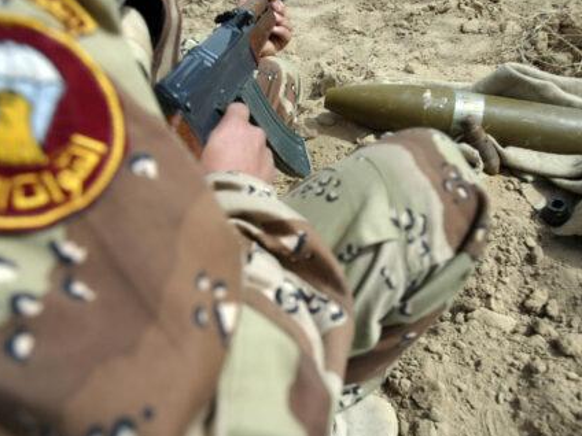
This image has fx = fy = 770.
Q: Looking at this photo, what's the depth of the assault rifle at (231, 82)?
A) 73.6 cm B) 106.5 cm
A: B
